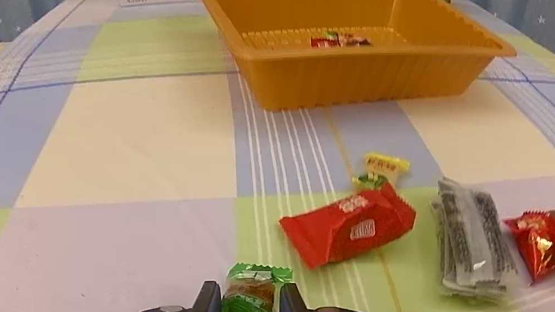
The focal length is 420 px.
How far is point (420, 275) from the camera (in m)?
0.207
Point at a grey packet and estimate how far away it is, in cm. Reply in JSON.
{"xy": [471, 244], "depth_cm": 19.5}
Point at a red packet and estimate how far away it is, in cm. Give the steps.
Pixel: (346, 227)
Opposite edges: (341, 199), (359, 255)
Span in the image = √((359 - 341)² + (255 - 199)²) = 59 px
Actual span ≈ 3.1 cm
Distance = focal length · actual span / span in the image = 420 · 3.1 / 59 = 22.1 cm
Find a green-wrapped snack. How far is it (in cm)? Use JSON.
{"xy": [255, 295], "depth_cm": 15.7}
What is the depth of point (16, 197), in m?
0.244
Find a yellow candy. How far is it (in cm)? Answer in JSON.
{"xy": [382, 166], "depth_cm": 25.7}
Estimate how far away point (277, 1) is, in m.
0.428
